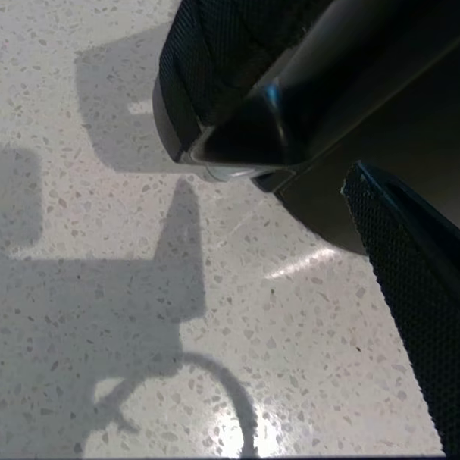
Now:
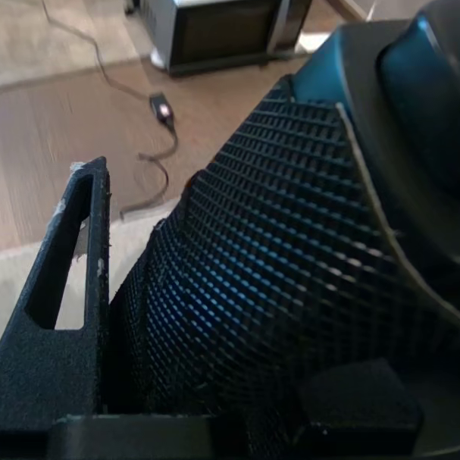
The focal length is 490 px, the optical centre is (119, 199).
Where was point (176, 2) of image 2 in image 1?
out of view
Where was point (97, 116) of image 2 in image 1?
out of view
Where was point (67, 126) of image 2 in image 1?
out of view
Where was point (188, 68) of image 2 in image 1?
out of view
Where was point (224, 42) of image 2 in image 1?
out of view
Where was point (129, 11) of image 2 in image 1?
out of view
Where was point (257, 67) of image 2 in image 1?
out of view
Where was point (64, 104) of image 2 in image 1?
out of view
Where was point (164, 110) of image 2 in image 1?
out of view
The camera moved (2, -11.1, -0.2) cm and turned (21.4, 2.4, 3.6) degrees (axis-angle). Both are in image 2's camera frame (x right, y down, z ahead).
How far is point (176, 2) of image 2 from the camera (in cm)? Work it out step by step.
In image 1: out of view, so can't triangulate
Estimated depth: about 142.9 cm
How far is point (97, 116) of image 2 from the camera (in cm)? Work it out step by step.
In image 1: out of view, so can't triangulate
Estimated depth: about 154.0 cm
